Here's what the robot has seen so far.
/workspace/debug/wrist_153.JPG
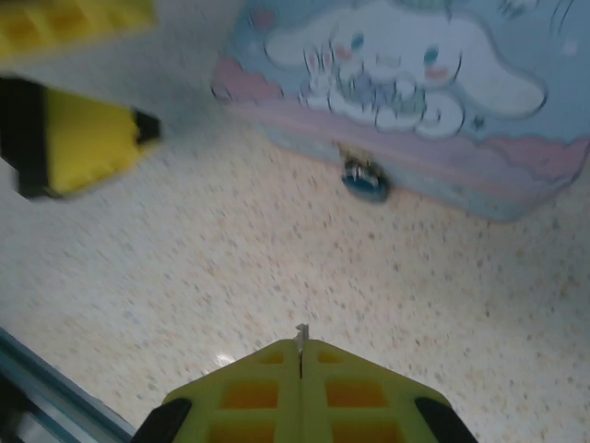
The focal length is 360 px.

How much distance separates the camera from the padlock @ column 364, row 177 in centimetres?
Approx. 19.4 cm.
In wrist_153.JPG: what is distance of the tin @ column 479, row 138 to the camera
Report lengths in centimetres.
Approx. 14.2 cm.
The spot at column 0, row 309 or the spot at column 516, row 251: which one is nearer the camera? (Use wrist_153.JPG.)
The spot at column 516, row 251.
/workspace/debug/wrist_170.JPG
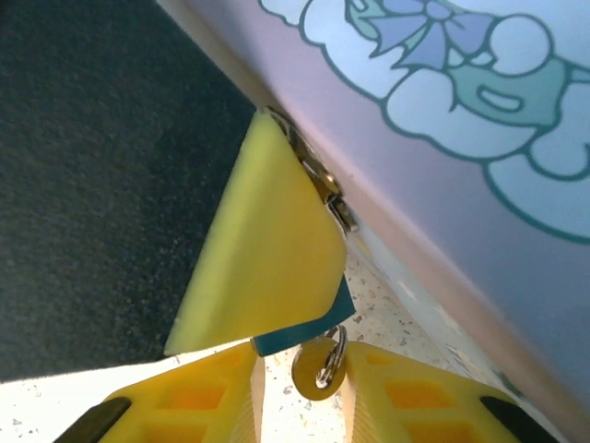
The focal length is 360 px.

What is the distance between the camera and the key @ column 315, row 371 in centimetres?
Approx. 8.0 cm.
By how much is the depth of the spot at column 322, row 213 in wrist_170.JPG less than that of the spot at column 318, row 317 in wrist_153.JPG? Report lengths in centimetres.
16.5 cm.
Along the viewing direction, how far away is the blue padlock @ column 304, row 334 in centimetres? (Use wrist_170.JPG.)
Approx. 7.2 cm.
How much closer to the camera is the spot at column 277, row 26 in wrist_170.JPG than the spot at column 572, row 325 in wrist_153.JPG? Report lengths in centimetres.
12.1 cm.
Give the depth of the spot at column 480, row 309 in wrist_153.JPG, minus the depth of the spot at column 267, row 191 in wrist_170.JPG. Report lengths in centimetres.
14.7 cm.
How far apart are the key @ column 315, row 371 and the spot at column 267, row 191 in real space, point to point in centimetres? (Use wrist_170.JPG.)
Approx. 4.9 cm.
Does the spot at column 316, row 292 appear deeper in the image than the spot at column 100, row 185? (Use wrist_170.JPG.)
Yes.
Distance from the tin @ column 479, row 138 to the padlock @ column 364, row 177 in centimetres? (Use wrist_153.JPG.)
Approx. 6.4 cm.
